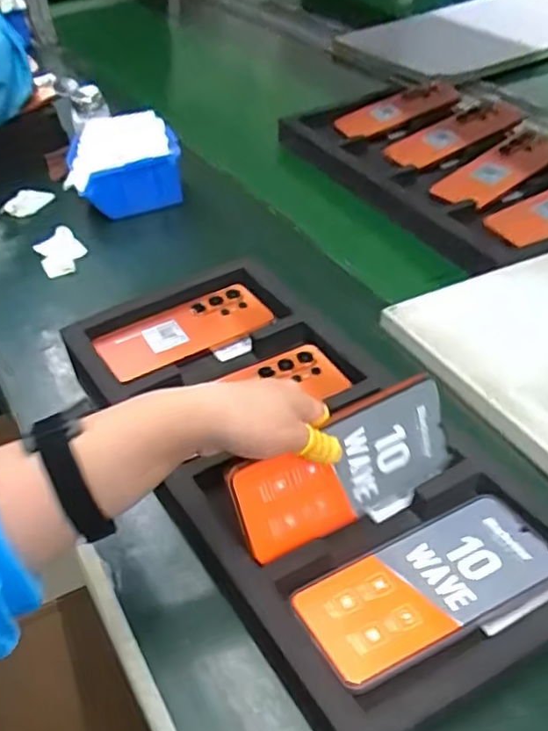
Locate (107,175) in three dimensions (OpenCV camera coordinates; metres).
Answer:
(-0.210, -0.220, 0.835)

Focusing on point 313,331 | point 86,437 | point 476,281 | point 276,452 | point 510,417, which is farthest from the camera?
point 476,281

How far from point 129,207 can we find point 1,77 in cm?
22.8

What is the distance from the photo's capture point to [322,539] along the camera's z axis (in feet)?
1.42

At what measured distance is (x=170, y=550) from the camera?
44.9cm

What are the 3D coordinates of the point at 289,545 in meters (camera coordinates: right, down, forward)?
(0.010, 0.126, 0.418)

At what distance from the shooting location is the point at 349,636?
0.37 metres

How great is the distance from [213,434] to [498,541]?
213mm

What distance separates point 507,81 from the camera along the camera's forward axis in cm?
124.5

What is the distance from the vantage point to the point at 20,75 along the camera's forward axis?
0.89 meters

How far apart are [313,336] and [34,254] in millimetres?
396

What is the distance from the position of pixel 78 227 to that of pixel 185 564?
0.54m

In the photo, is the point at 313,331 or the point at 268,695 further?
the point at 313,331

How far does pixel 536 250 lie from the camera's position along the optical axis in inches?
28.94

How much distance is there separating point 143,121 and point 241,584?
66.8cm

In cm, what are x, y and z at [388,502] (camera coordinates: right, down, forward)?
(8.3, 10.5, 46.3)

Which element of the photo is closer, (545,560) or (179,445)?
(179,445)

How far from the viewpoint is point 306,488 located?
0.42 meters

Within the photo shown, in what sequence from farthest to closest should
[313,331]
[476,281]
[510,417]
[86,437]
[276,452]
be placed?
[476,281]
[313,331]
[510,417]
[276,452]
[86,437]

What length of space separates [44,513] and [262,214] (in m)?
0.55

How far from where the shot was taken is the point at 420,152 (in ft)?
3.17

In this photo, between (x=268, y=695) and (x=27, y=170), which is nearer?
(x=268, y=695)

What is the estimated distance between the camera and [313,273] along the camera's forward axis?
68.4 cm
